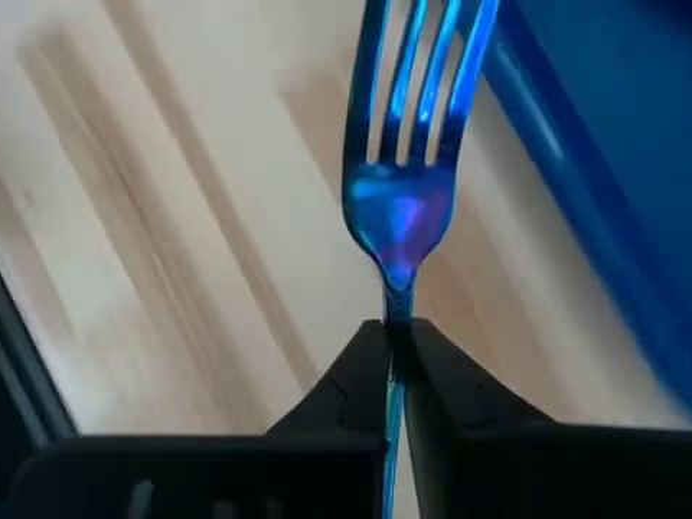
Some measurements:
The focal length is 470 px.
### distance camera the light blue fork at pixel column 415, row 144
(in inches) Digits only.
4.0

### How far is pixel column 492, row 394 from where the picture was taken, in inches? Digits only.
2.7

### In this picture, how far from the camera is pixel column 241, row 140, in inches? Digits only.
6.7

### how far away is the light blue fork at pixel column 415, row 144 from pixel column 54, row 65
(in inches) Digits only.
6.7

